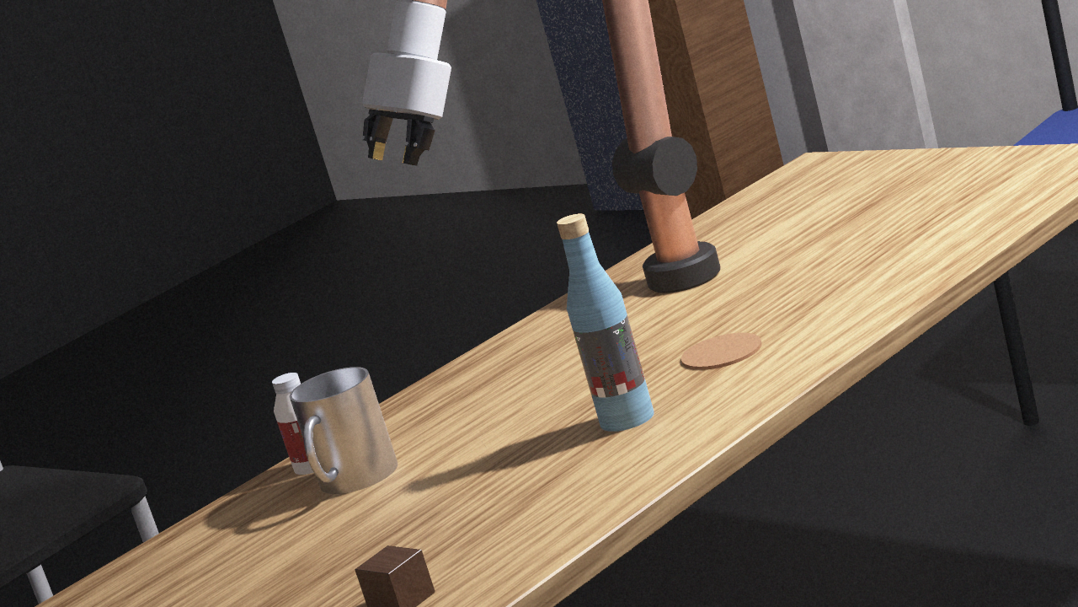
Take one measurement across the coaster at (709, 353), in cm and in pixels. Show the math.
Actual size ≈ 9.2 cm
Opposite edges: (681, 361), (761, 341)
Size in the image = √((761 − 681)² + (361 − 341)²) = 82 px
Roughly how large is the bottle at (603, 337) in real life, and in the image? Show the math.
Actual size ≈ 23.7 cm
Opposite edges: (569, 216), (630, 428)
Size in the image = √((630 − 569)² + (428 − 216)²) = 221 px
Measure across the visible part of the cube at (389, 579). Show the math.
Actual size ≈ 6.4 cm
Opposite edges: (361, 589), (427, 567)
Size in the image = √((427 − 361)² + (589 − 567)²) = 70 px
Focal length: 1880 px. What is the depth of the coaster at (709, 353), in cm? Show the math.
Distance from the camera = focal length × actual size / size in the image = 1880 × 9.2 / 82 = 210.9 cm
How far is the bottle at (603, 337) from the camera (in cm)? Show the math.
Distance from the camera = focal length × actual size / size in the image = 1880 × 23.7 / 221 = 201.6 cm
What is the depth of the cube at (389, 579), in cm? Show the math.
Distance from the camera = focal length × actual size / size in the image = 1880 × 6.4 / 70 = 171.9 cm
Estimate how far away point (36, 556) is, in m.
2.805
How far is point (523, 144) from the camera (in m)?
5.949
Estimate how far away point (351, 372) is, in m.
2.087
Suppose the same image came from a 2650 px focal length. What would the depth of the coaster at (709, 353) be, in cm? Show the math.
Distance from the camera = focal length × actual size / size in the image = 2650 × 9.2 / 82 = 297.3 cm
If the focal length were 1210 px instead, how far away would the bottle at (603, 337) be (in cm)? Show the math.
Distance from the camera = focal length × actual size / size in the image = 1210 × 23.7 / 221 = 129.8 cm
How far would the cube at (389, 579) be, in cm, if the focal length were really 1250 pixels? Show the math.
Distance from the camera = focal length × actual size / size in the image = 1250 × 6.4 / 70 = 114.3 cm
